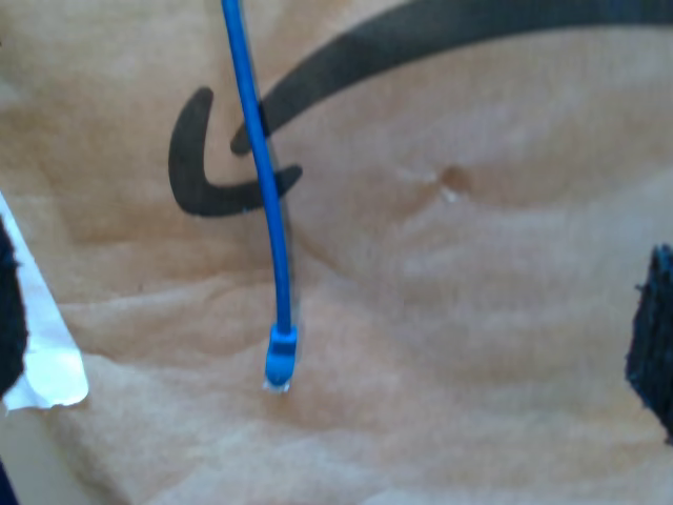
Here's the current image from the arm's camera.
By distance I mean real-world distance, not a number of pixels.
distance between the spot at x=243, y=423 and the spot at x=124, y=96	6.4 inches.
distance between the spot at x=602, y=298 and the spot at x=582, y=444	2.9 inches.
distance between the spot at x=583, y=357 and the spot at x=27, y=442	10.9 inches.
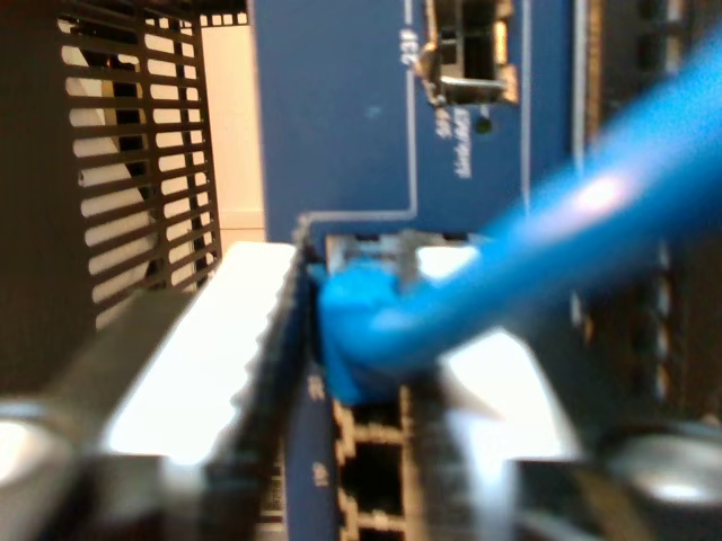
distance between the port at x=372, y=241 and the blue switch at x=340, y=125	0.7 inches.
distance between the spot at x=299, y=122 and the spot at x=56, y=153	10.5 inches.
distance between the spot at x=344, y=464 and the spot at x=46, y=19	11.6 inches.
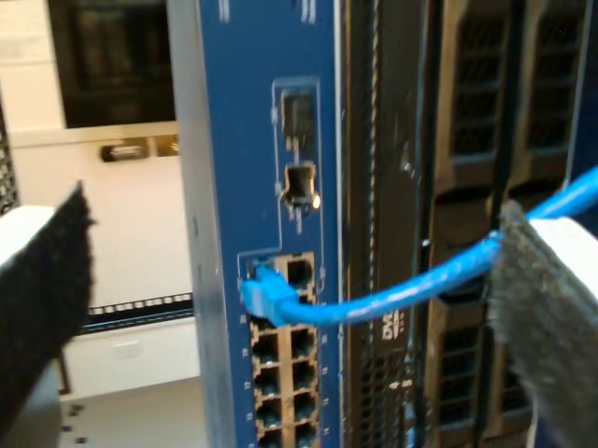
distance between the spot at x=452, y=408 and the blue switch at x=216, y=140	5.7 inches.
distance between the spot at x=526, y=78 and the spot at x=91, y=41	103.3 inches.
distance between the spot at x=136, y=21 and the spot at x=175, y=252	40.9 inches.
